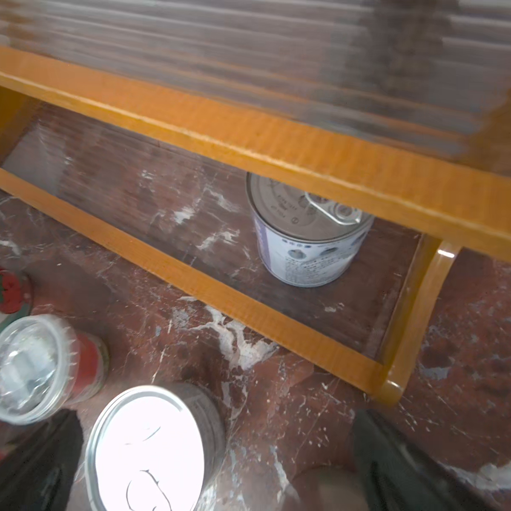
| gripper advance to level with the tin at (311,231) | 7.5 centimeters |
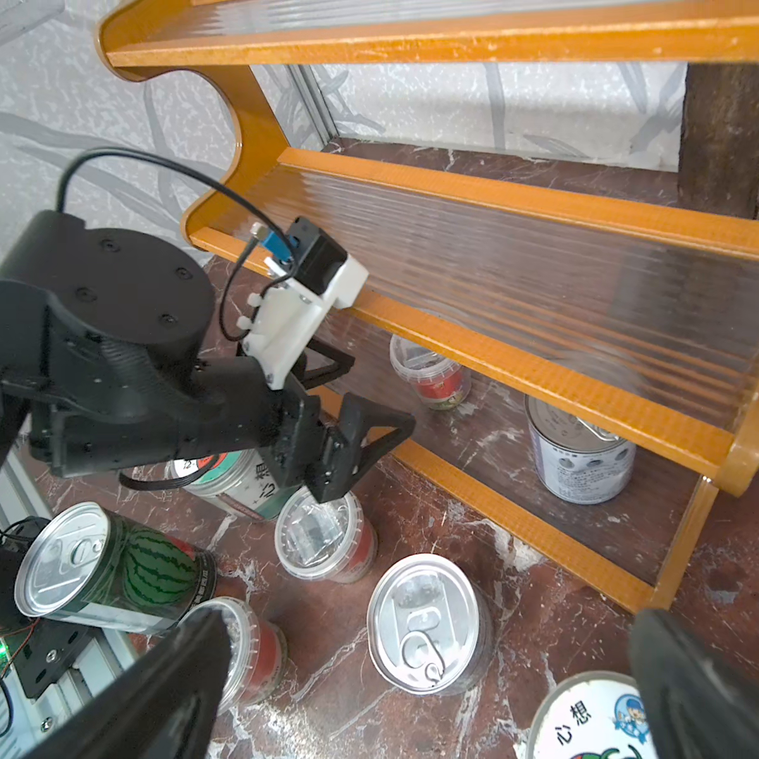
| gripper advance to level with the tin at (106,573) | 15.2 centimeters |
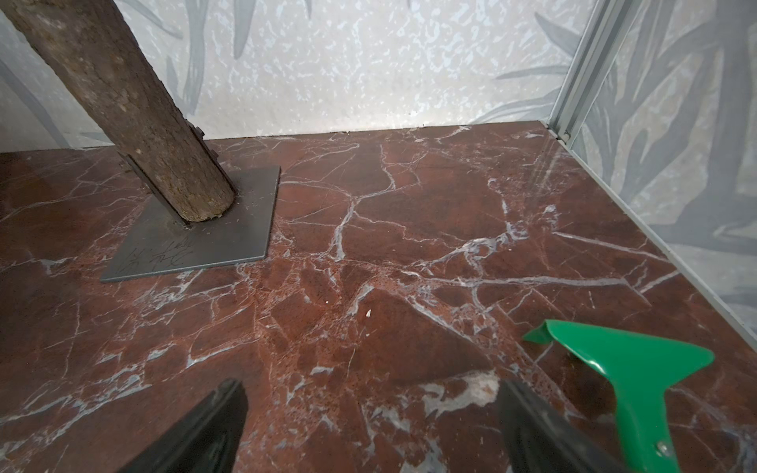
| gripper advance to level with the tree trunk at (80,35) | 13.5 centimeters |
